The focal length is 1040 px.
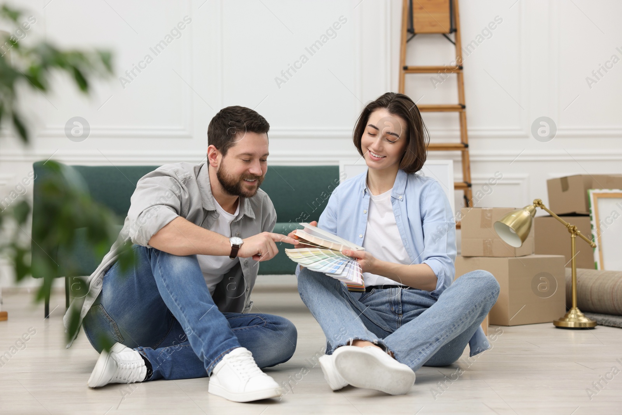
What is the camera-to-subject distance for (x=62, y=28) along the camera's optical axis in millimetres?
7570

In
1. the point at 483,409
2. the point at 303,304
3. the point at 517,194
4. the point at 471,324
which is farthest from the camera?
the point at 517,194

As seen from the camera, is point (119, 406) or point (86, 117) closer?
point (119, 406)

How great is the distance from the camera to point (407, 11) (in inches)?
309

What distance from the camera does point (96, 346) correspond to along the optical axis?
3139mm

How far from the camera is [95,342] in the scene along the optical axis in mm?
3094

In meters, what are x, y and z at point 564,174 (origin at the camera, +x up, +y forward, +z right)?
(0.26, 8.09, 1.96)

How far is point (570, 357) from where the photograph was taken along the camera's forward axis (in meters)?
3.70

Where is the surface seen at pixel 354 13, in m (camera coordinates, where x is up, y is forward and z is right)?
(1.47, 7.90, 0.33)

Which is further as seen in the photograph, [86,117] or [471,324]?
[86,117]

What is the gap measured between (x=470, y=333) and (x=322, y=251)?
0.55m

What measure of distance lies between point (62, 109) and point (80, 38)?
530 mm

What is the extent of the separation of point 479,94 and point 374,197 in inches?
189

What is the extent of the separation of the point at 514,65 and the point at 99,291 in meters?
5.65

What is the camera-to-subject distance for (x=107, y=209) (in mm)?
924

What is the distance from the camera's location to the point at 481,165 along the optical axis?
805 cm

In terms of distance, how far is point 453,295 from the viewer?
114 inches

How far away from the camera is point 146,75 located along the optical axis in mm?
7656

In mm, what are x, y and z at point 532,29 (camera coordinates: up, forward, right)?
(1373, 8070, 1707)

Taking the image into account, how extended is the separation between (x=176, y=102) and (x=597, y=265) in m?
3.25

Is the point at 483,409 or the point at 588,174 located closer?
the point at 483,409

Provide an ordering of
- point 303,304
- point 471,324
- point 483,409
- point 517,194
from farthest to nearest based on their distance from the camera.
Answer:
1. point 517,194
2. point 303,304
3. point 471,324
4. point 483,409

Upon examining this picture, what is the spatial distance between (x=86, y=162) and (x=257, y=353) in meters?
4.74
